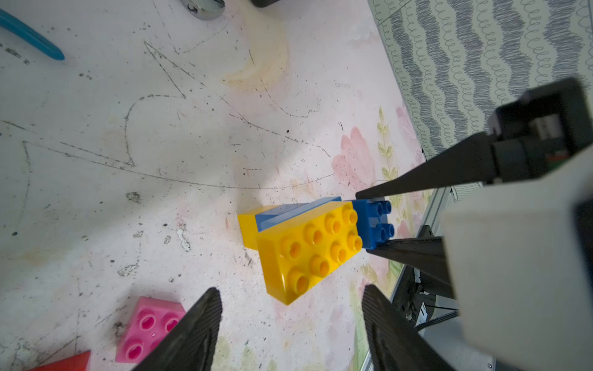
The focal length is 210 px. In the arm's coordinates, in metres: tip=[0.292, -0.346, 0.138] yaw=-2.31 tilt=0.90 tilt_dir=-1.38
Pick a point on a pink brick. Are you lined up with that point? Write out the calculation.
Pink brick: at (157, 314)
Going straight down, the gripper lands at: (286, 295)
Offset right in the picture ≈ -0.042 m
Offset up in the picture ≈ -0.026 m
Picture right, in the arm's axes = (cos(yaw), sin(yaw)) = (cos(-2.31), sin(-2.31)) = (-0.674, -0.739)
Picture up, in the arm's axes = (-sin(yaw), cos(yaw)) = (0.739, -0.674)
Move = offset right * picture right + offset up * picture up = -0.042 * (-0.674, -0.739) + (-0.026) * (0.739, -0.674) = (0.009, 0.049) m
New position = tip + move = (0.292, -0.346) + (0.009, 0.049) = (0.301, -0.297) m
Distance to move = sqrt(0.009^2 + 0.049^2) = 0.050 m
Lined up (within 0.02 m)? 0.050 >= 0.02, so no
